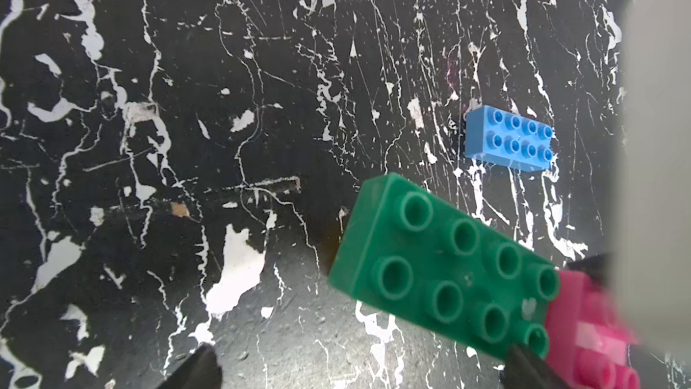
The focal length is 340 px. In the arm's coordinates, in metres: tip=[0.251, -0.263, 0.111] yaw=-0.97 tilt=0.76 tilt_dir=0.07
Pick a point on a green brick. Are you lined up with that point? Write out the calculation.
Green brick: pixel (421, 261)
Where the gripper would land, going straight down: (286, 299)
Gap right in the picture: about 0.008 m
Gap up in the picture: about 0.027 m
Picture right, in the arm's axes = (cos(yaw), sin(yaw)) = (cos(-0.97), sin(-0.97)) = (0.565, -0.825)
Picture up, in the arm's axes = (-sin(yaw), cos(yaw)) = (0.825, 0.565)
Move = gap right * picture right + gap up * picture up = 0.008 * (0.565, -0.825) + 0.027 * (0.825, 0.565) = (0.027, 0.009) m
Target = tip + move = (0.251, -0.263) + (0.027, 0.009) = (0.278, -0.254) m
Distance to move = sqrt(0.027^2 + 0.009^2) = 0.028 m
Lined up (within 0.02 m)? 0.028 >= 0.02, so no
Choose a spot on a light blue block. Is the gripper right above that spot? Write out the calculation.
Light blue block: pixel (506, 140)
Where the gripper would land, going straight down: (286, 299)
Gap right in the picture: about 0.144 m
Gap up in the picture: about 0.092 m
Picture right, in the arm's axes = (cos(yaw), sin(yaw)) = (cos(-0.97), sin(-0.97)) = (0.565, -0.825)
Picture up, in the arm's axes = (-sin(yaw), cos(yaw)) = (0.825, 0.565)
Move = gap right * picture right + gap up * picture up = 0.144 * (0.565, -0.825) + 0.092 * (0.825, 0.565) = (0.157, -0.067) m
Target = tip + move = (0.251, -0.263) + (0.157, -0.067) = (0.408, -0.330) m
Distance to move = sqrt(0.157^2 + (-0.067)^2) = 0.171 m
Lined up (within 0.02 m)? 0.171 >= 0.02, so no
